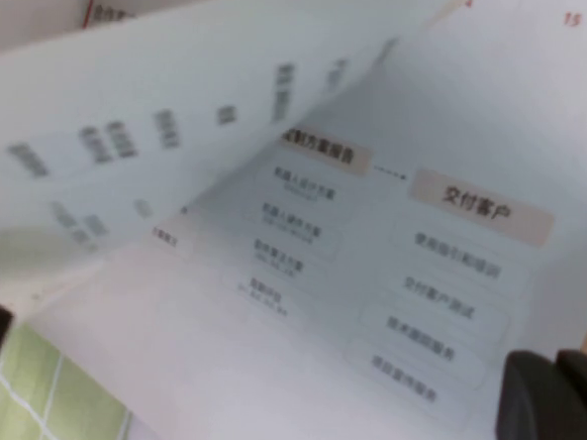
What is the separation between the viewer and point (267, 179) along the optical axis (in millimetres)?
185

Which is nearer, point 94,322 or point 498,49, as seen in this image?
point 498,49

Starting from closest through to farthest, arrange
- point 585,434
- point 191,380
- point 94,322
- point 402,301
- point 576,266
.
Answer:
point 585,434 → point 576,266 → point 402,301 → point 191,380 → point 94,322

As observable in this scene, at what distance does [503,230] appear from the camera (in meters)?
0.140

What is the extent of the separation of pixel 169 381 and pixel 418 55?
5.16 inches

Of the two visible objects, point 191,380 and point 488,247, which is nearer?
point 488,247

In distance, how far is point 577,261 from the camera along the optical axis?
0.129 meters

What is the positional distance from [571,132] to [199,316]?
0.404 ft

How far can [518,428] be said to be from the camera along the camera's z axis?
10.3 centimetres

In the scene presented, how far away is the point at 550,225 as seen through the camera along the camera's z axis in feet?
0.437

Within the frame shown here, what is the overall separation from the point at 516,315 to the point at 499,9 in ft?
0.234

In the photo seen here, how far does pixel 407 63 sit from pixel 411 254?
50 millimetres

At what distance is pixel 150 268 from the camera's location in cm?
21.6

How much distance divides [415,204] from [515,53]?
0.136 ft

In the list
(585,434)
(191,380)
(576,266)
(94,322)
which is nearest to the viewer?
(585,434)

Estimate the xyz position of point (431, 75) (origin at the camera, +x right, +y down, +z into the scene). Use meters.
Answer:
(0.035, -0.036, 0.155)

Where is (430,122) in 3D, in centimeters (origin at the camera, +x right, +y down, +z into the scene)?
(3.4, -2.4, 15.3)

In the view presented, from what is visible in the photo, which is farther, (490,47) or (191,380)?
(191,380)

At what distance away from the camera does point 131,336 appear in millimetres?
221

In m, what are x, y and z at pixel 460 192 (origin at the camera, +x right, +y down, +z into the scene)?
(0.040, -0.007, 0.147)

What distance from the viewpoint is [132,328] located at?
221 millimetres

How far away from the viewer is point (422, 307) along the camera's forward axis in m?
0.151

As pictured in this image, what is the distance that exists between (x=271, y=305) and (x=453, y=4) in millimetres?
95
